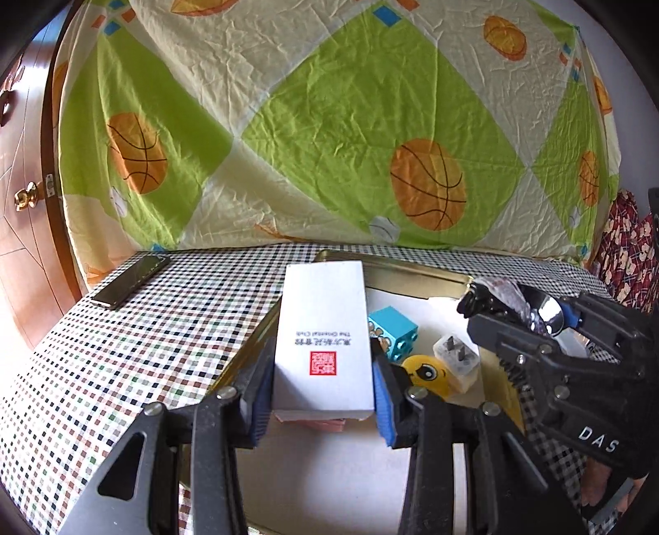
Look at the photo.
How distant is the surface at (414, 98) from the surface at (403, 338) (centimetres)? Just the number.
35.7

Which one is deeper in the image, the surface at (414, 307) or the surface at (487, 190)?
surface at (487, 190)

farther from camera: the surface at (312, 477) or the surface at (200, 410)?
surface at (312, 477)

